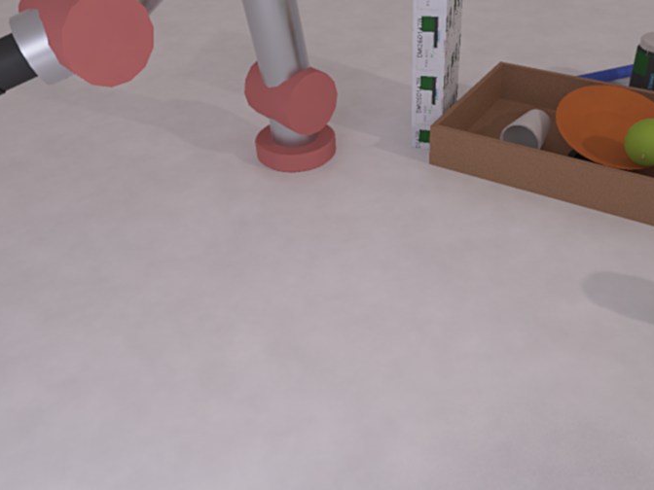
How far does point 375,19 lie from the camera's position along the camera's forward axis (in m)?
1.784

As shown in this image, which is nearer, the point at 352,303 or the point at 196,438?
the point at 196,438

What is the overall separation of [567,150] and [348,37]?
69.8cm

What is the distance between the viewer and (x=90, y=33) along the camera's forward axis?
2.539ft

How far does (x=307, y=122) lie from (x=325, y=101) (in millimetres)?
49

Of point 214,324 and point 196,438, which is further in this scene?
point 214,324

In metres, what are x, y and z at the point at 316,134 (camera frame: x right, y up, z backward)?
(-0.018, 0.196, -1.233)

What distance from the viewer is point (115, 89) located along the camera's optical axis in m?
1.531

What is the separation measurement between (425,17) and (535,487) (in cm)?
73.6

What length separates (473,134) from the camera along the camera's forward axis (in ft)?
3.718

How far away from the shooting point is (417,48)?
114.3 centimetres

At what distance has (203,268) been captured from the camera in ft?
3.344

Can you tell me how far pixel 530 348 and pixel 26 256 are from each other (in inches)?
29.42

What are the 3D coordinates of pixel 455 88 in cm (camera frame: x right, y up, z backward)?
(25.2, 30.6, -135.4)

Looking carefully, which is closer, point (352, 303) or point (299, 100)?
point (352, 303)

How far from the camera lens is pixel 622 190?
3.376 ft

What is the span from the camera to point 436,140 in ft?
3.854
